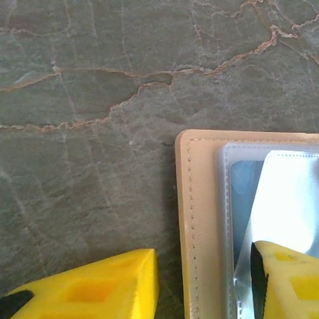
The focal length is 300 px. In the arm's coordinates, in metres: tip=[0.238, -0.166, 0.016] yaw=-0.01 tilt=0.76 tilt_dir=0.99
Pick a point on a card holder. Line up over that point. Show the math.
Card holder: at (199, 215)
Going straight down, the gripper lands at: (196, 256)
Offset right in the picture ≈ 0.001 m
Offset up in the picture ≈ 0.012 m
Picture right, in the arm's axes = (cos(yaw), sin(yaw)) = (cos(-0.01), sin(-0.01)) = (1.000, -0.010)
Picture up, in the arm's axes = (-sin(yaw), cos(yaw)) = (0.010, 1.000)
Move = offset right × picture right + offset up × picture up = 0.001 × (1.000, -0.010) + 0.012 × (0.010, 1.000) = (0.001, 0.012) m
Goal = tip + move = (0.238, -0.166) + (0.001, 0.012) = (0.239, -0.154) m
Length of the move = √(0.001² + 0.012²) = 0.012 m
Already lined up (within 0.02 m)? 0.012 < 0.02, so yes
